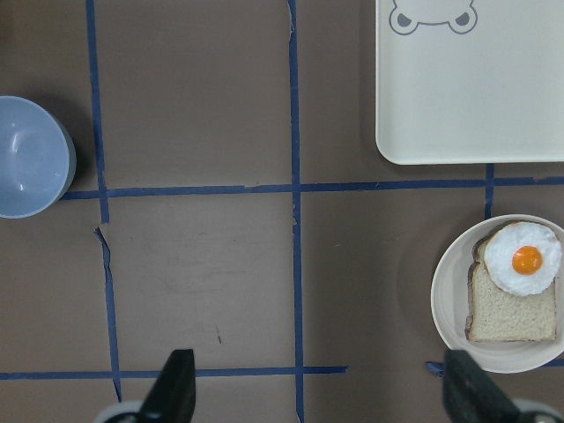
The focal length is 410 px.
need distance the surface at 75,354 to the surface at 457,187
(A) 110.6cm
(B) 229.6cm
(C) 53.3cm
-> (C) 53.3cm
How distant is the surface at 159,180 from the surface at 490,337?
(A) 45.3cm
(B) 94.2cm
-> (A) 45.3cm
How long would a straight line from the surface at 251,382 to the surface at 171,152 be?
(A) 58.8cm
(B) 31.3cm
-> (B) 31.3cm
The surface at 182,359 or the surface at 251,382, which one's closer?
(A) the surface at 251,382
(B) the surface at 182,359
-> (B) the surface at 182,359
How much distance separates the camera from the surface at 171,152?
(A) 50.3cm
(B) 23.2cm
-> (A) 50.3cm
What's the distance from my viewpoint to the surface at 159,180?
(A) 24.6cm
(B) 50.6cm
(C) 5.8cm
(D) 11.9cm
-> (B) 50.6cm
